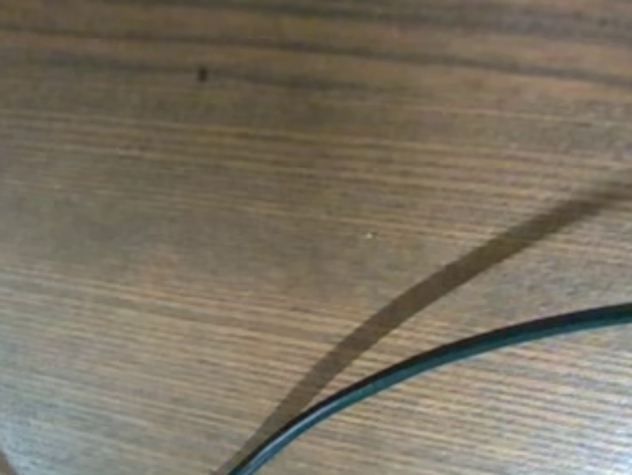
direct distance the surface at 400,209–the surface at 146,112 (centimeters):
7.8
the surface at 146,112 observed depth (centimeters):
18.9
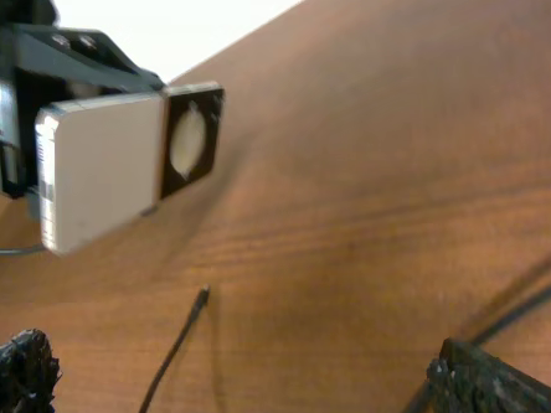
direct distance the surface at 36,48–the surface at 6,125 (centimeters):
5.2
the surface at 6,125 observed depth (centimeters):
22.6
